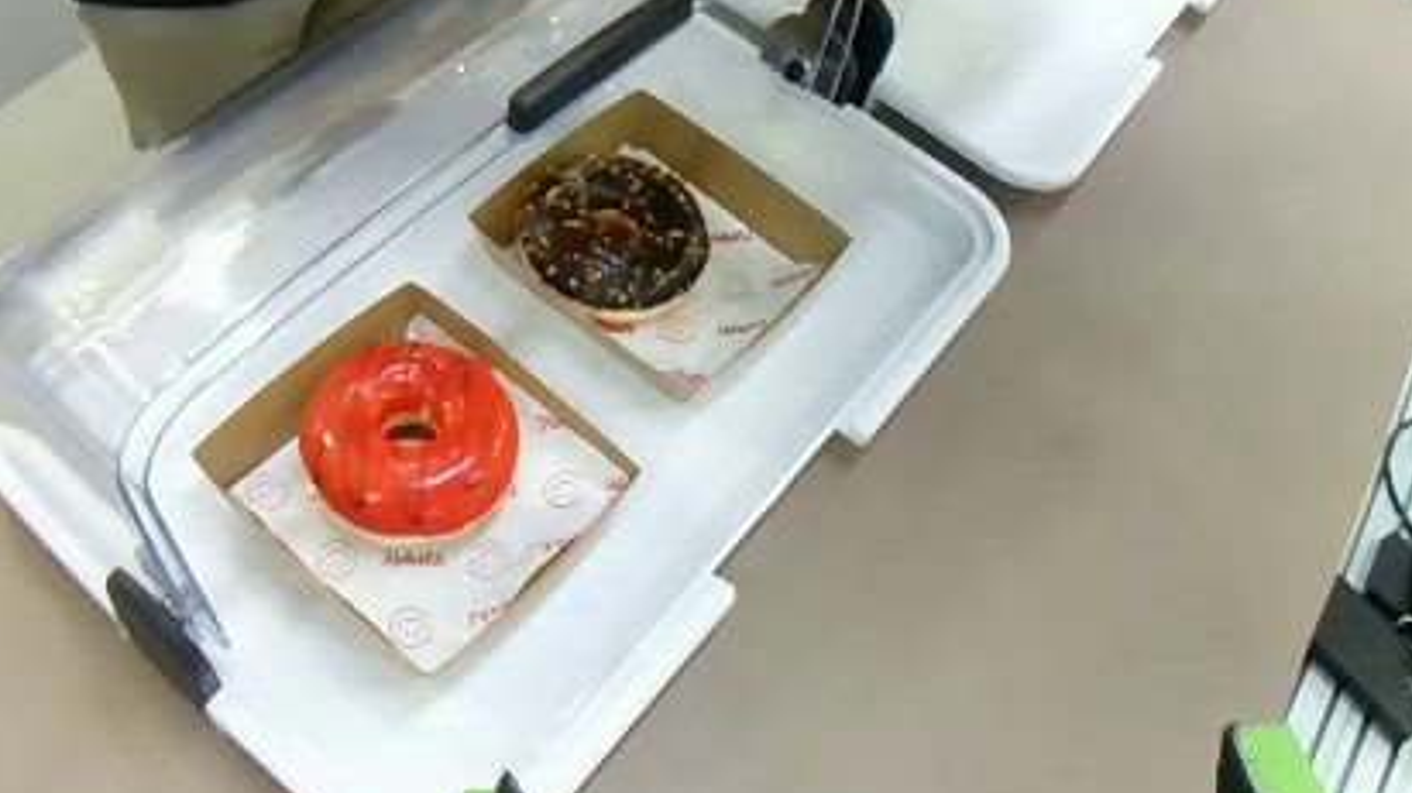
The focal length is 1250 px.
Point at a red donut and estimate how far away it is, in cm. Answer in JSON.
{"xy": [410, 434], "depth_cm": 51.1}
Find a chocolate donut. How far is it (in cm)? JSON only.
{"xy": [609, 228], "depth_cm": 59.2}
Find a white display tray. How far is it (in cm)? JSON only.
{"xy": [372, 743], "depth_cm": 45.9}
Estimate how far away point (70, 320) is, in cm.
35.1
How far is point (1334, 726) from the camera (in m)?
0.74
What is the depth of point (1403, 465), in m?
0.88
